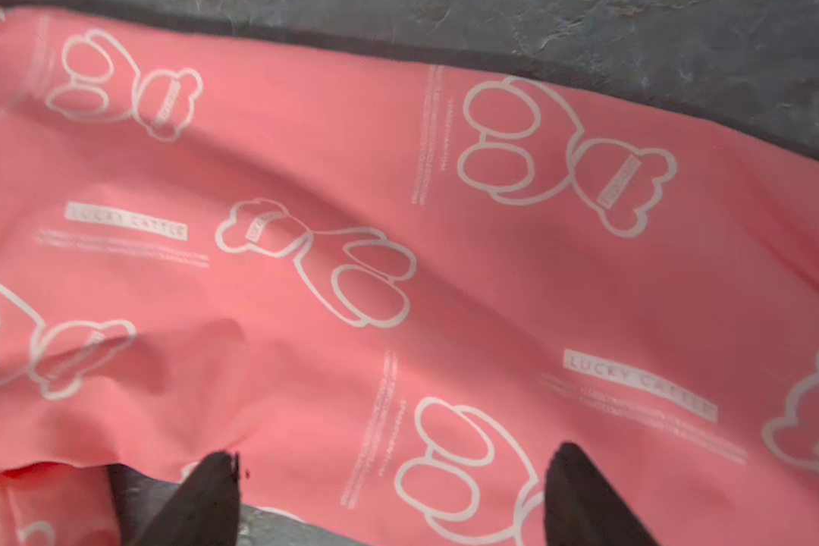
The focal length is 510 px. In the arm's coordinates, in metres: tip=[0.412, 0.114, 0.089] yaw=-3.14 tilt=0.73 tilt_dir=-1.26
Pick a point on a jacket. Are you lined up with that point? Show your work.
Jacket: at (454, 275)
Spot straight below the gripper: (441, 432)
Gap right in the image ≈ 0.004 m
Gap up in the image ≈ 0.045 m
Image right, in the arm's axes = (cos(yaw), sin(yaw)) = (cos(-3.14), sin(-3.14)) = (-1.000, -0.002)
Image up, in the arm's axes = (-sin(yaw), cos(yaw)) = (0.002, -1.000)
Move = gap right × image right + gap up × image up = 0.004 × (-1.000, -0.002) + 0.045 × (0.002, -1.000) = (-0.004, -0.045) m
New position = tip + move = (0.412, 0.114) + (-0.004, -0.045) = (0.408, 0.069) m
Distance to move = √((-0.004)² + (-0.045)²) = 0.045 m
Lined up (within 0.02 m)? 0.045 ≥ 0.02, so no
